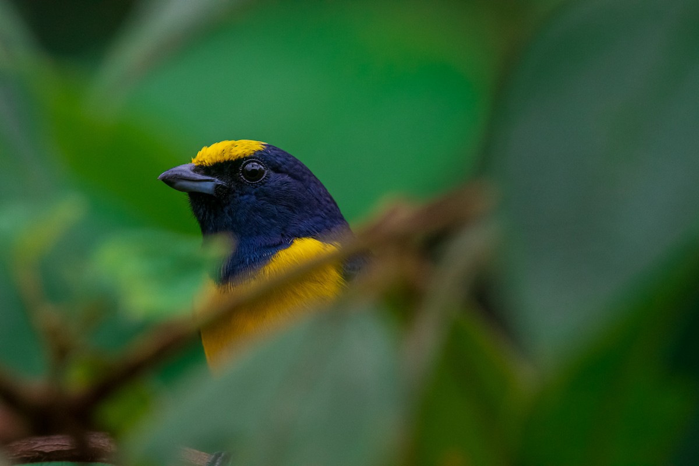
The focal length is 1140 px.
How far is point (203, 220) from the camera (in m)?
0.25
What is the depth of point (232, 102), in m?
0.29
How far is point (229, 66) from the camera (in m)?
0.30
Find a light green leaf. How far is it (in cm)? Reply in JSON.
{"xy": [157, 271], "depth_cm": 20.0}
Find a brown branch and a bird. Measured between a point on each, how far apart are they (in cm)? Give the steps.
Brown branch: pixel (216, 309), depth ≈ 17.0 cm
Bird: pixel (262, 234), depth ≈ 25.2 cm
Offset across the image ≈ 1.1 cm
Depth offset = 25.2 - 17.0 = 8.2 cm
Distance = √(offset across the image² + depth offset²) = √(1.1² + 8.2²) = 8.3 cm
